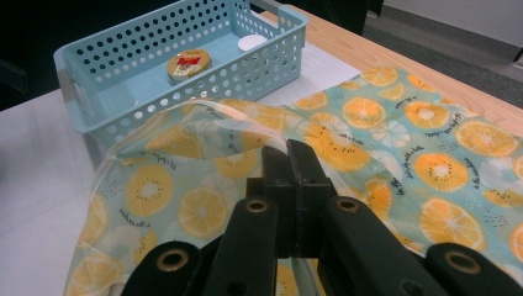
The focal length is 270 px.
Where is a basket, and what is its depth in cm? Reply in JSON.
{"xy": [119, 88], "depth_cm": 43.2}
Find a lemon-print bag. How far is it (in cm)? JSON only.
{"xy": [415, 157], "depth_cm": 28.0}
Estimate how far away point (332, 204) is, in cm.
7.3
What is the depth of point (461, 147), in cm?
27.9
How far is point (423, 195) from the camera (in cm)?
25.3
